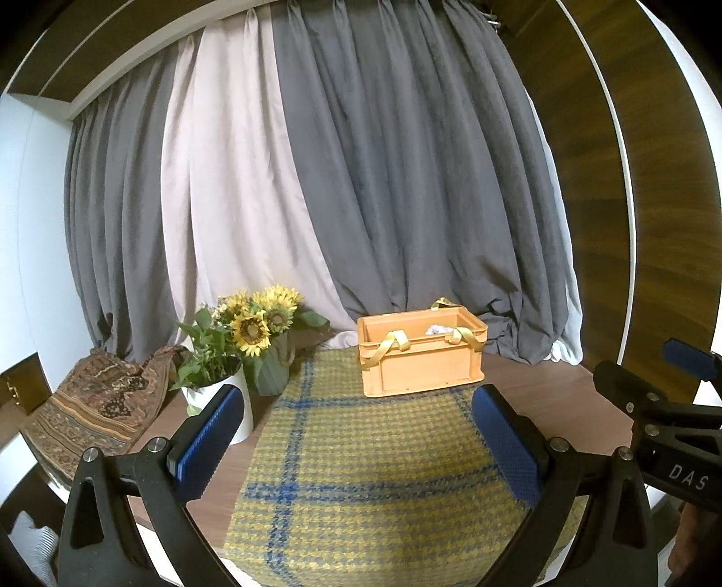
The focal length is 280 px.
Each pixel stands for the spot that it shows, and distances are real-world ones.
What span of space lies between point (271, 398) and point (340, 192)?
548mm

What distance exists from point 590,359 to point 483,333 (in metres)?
0.342

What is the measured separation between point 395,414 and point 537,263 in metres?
0.482

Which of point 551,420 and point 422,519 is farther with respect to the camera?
point 551,420

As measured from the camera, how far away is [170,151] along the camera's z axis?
60.6cm

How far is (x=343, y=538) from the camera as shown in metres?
0.270

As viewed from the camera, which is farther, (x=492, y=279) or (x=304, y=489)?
(x=492, y=279)

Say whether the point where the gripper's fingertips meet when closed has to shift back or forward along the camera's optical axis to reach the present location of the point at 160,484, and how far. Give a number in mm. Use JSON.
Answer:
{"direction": "back", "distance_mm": 85}

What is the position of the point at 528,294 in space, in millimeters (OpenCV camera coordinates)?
(457, -33, 636)

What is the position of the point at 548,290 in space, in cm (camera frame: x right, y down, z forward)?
(47.3, -4.0, 56.6)

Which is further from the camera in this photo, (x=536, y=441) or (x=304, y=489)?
(x=304, y=489)

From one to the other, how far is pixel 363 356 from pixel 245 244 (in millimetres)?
446

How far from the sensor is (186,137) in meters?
0.604

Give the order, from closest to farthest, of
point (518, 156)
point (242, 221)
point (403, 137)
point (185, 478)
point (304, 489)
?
point (185, 478)
point (304, 489)
point (518, 156)
point (403, 137)
point (242, 221)

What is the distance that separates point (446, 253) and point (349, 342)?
0.394 meters

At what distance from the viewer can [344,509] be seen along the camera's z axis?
322 mm

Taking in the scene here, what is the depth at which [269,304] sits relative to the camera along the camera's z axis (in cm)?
59.9

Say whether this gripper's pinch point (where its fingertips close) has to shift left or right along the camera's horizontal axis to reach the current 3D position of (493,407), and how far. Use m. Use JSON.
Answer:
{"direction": "right", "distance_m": 0.048}

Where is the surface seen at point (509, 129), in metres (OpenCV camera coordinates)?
(0.368, -0.429, 0.493)

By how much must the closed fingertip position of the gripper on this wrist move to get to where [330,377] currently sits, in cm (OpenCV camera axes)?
(-7.2, 15.4, 59.0)

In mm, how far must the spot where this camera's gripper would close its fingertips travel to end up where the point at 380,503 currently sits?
320

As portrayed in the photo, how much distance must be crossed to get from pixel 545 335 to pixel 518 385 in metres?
0.162

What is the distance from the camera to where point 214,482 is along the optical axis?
37.4 centimetres

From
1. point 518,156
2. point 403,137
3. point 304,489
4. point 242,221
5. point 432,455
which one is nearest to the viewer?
point 304,489

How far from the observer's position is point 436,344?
57.2cm

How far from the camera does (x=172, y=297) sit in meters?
0.774

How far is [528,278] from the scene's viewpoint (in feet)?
2.000
